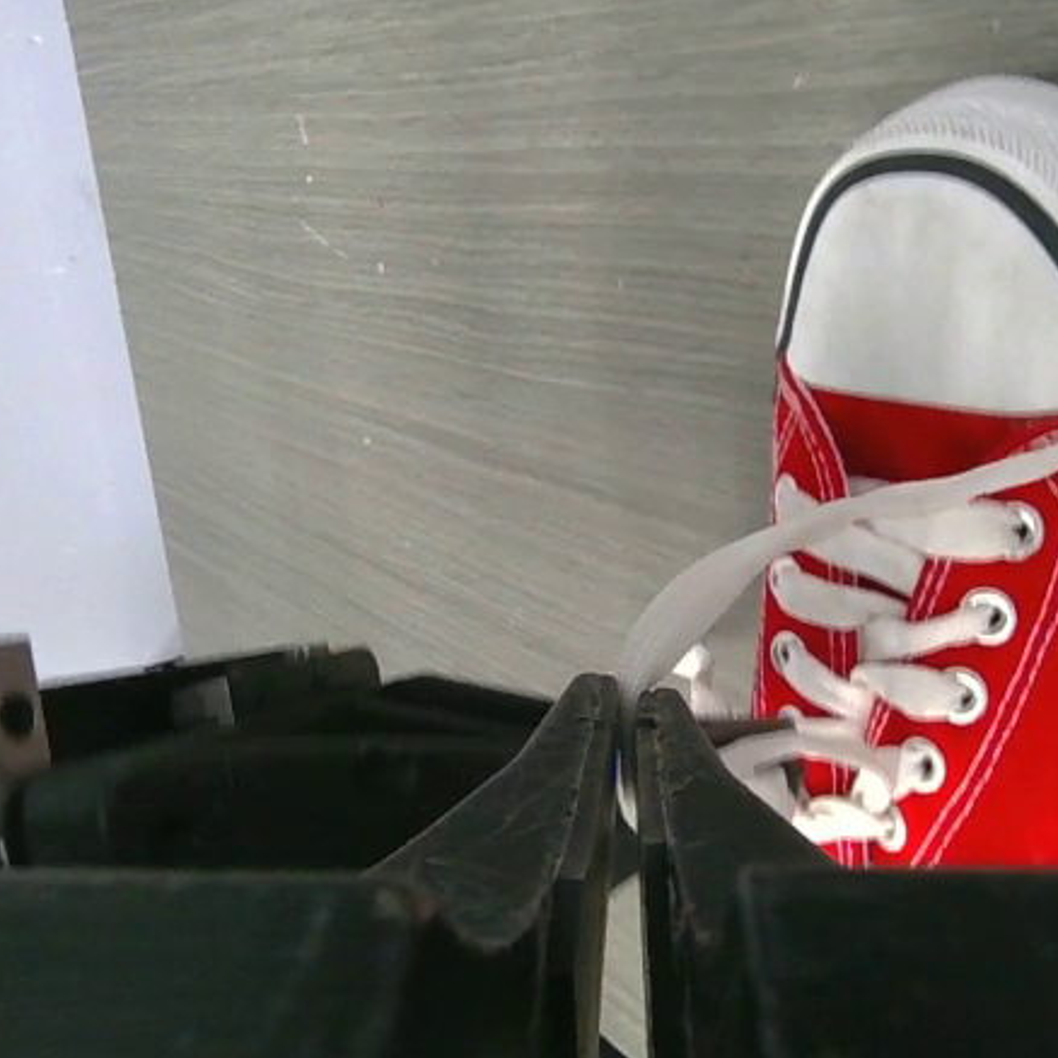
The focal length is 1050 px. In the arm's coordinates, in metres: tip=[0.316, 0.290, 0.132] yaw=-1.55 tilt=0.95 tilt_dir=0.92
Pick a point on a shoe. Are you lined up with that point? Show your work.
Shoe: at (1003, 551)
Spot straight below the gripper: (908, 583)
Error right in the image ≈ 0.016 m
Error up in the image ≈ 0.011 m
Image right, in the arm's axes = (cos(yaw), sin(yaw)) = (cos(-1.55), sin(-1.55)) = (0.021, -1.000)
Image up, in the arm's axes = (-sin(yaw), cos(yaw)) = (1.000, 0.021)
Move = error right · image right + error up · image up = 0.016 · (0.021, -1.000) + 0.011 · (1.000, 0.021) = (0.011, -0.016) m
Goal = tip + move = (0.316, 0.290) + (0.011, -0.016) = (0.327, 0.274) m
Length of the move = √(0.011² + (-0.016)²) = 0.019 m
Lined up (within 0.02 m)? 0.019 < 0.02, so yes
